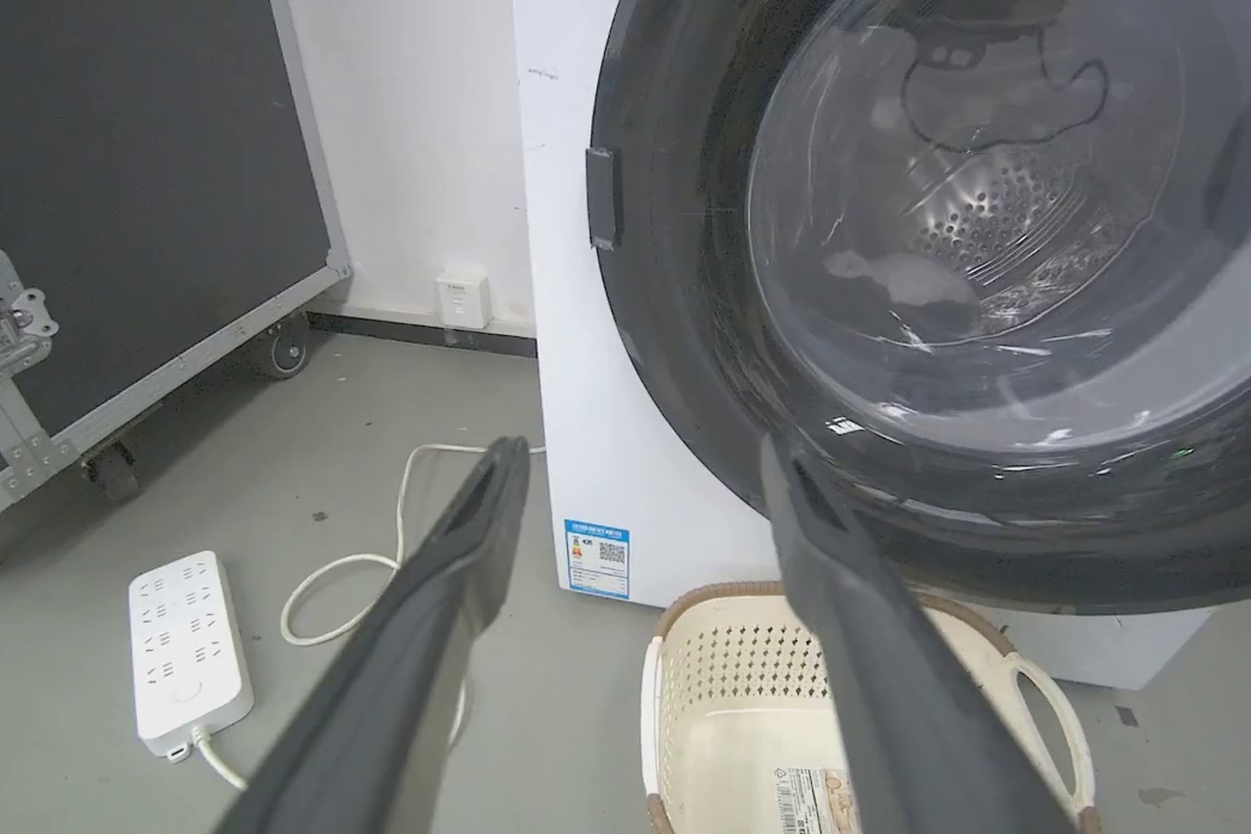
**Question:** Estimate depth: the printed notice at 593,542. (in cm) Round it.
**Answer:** 61 cm.

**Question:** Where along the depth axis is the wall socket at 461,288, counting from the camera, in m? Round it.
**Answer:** Roughly 1.11 m from the viewpoint.

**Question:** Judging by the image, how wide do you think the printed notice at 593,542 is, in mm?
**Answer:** Something like 67 mm.

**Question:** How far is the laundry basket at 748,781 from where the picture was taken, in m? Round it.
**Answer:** The depth is 0.52 m.

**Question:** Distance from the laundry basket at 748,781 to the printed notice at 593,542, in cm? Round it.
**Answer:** Just about 26 cm.

